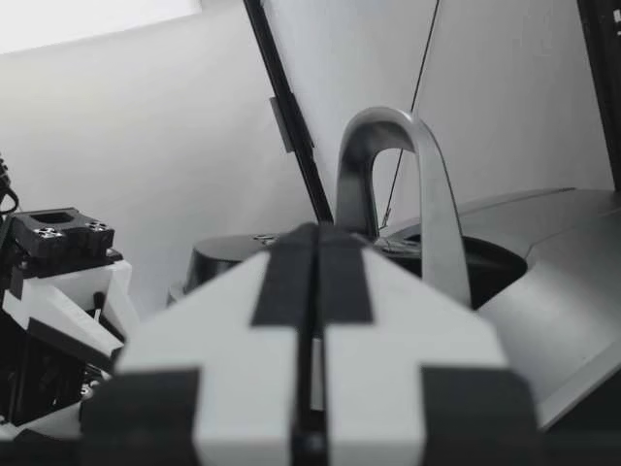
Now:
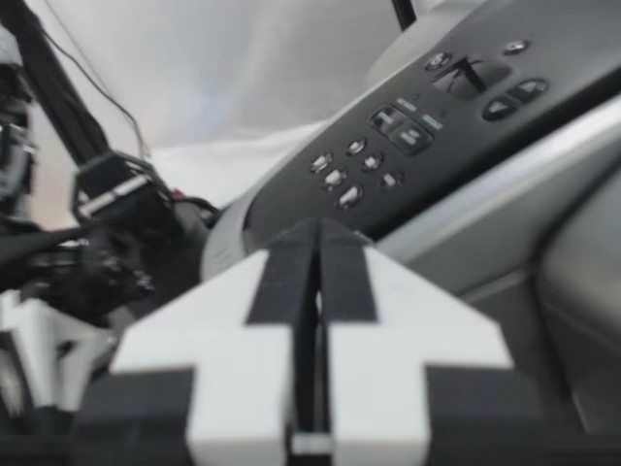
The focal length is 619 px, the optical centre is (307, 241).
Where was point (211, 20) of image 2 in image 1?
[173, 251]
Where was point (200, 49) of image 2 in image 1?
[160, 275]
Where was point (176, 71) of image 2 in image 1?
[136, 291]
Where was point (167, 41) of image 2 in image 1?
[132, 265]
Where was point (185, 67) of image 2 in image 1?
[145, 289]
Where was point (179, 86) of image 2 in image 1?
[137, 305]
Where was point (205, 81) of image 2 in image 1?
[161, 302]
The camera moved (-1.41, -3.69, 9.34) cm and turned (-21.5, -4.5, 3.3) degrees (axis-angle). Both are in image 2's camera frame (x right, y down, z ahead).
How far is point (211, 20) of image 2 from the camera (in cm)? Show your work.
In image 1: (173, 251)
Lens distortion: small
Without the rotation = (173, 251) rotated by (21.5, 4.5, -3.3) degrees = (211, 17)
Disparity in y = 17 - 20 = -3 px, too small to triangulate
Depth by eye ≈ 86.5 cm
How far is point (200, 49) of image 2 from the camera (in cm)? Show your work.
In image 1: (160, 275)
Lens distortion: small
Without the rotation = (160, 275) rotated by (21.5, 4.5, -3.3) degrees = (200, 45)
Disparity in y = 45 - 49 = -4 px, too small to triangulate
Depth by eye ≈ 89.4 cm
